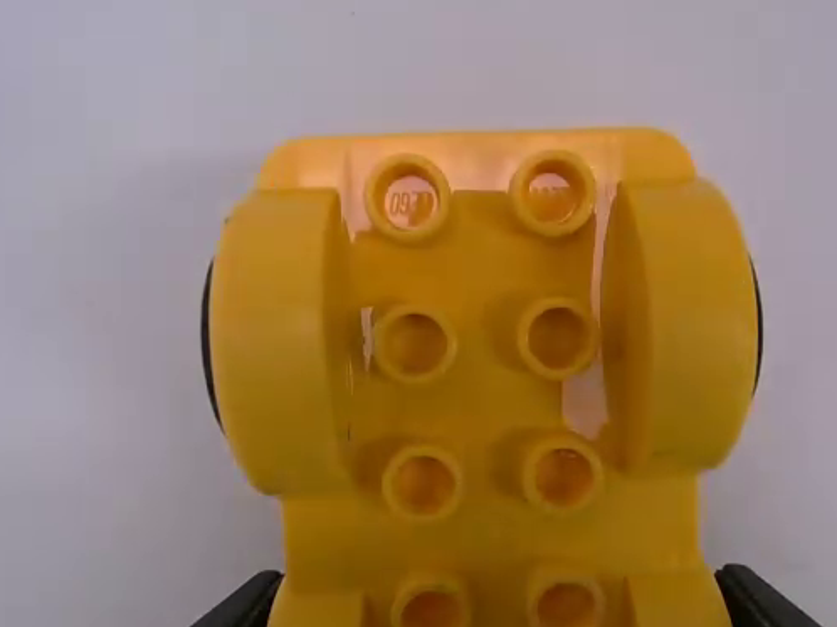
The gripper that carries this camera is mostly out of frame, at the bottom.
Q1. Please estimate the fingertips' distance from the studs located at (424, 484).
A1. 3.1 cm.

